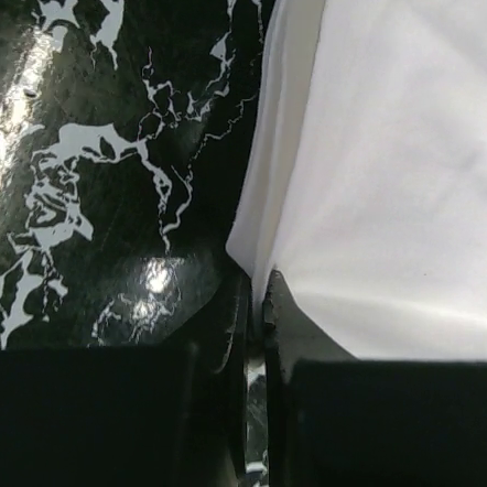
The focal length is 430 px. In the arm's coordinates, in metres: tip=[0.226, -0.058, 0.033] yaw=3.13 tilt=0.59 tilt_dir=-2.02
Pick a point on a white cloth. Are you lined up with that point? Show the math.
White cloth: pixel (428, 199)
Where the gripper would land: (240, 251)
Error right in the image ≈ 0.083 m
Error up in the image ≈ 0.017 m
Image right, in the arm's axes = (cos(yaw), sin(yaw)) = (cos(3.13), sin(3.13)) = (-1.000, 0.012)
Image up, in the arm's axes = (-sin(yaw), cos(yaw)) = (-0.012, -1.000)
Move = error right × image right + error up × image up = 0.083 × (-1.000, 0.012) + 0.017 × (-0.012, -1.000) = (-0.083, -0.016) m
Target = tip + move = (0.226, -0.058) + (-0.083, -0.016) = (0.143, -0.074) m
Distance to move = √((-0.083)² + (-0.016)²) = 0.085 m
Lined up (within 0.02 m)? 0.085 ≥ 0.02, so no
